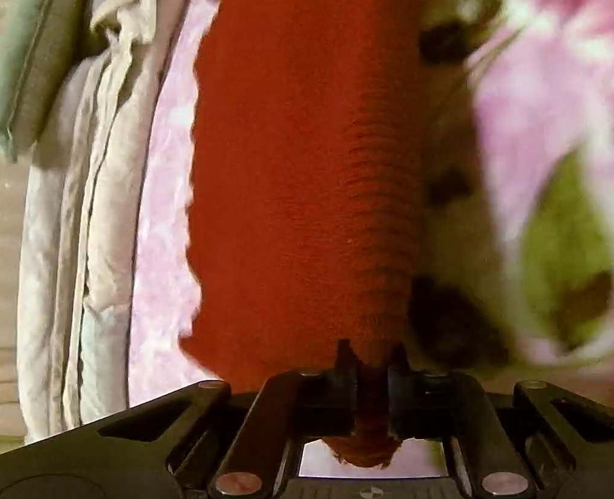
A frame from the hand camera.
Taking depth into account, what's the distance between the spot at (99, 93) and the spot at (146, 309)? approximately 349 mm
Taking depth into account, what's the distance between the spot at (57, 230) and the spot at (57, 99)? approximately 222 mm
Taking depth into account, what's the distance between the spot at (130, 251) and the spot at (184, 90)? approximately 270 mm
